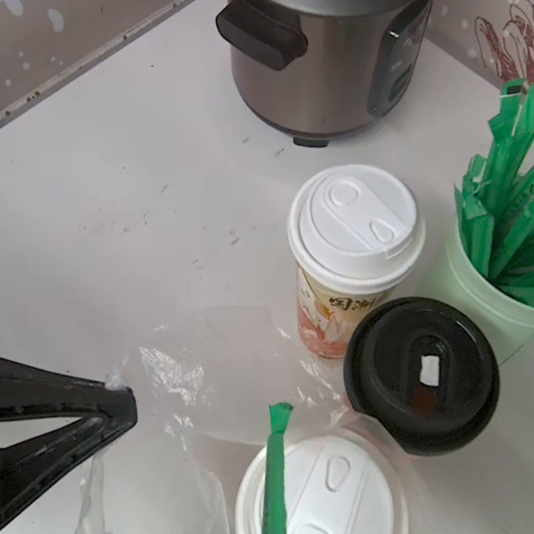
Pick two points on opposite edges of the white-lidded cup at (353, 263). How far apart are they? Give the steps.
Real span ≈ 8.0 cm
Endpoints: (290, 214), (390, 292)
Apparent span = sqrt((390 - 290)^2 + (292 - 214)^2) = 127 px
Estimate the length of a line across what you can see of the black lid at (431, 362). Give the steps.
Real span ≈ 7.7 cm
Endpoints: (382, 424), (468, 318)
Apparent span = sqrt((468 - 382)^2 + (424 - 318)^2) = 136 px
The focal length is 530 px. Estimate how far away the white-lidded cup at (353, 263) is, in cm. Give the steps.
Depth = focal length * real span / apparent span = 530 * 8.0 / 127 = 33.4 cm
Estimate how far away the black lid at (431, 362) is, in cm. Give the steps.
Depth = focal length * real span / apparent span = 530 * 7.7 / 136 = 30.0 cm
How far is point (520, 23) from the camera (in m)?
0.608
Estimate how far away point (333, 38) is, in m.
0.451
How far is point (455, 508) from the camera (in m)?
0.442
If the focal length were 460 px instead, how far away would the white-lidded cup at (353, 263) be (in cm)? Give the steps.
Depth = focal length * real span / apparent span = 460 * 8.0 / 127 = 29.0 cm
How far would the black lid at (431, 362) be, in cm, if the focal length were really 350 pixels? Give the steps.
Depth = focal length * real span / apparent span = 350 * 7.7 / 136 = 19.8 cm
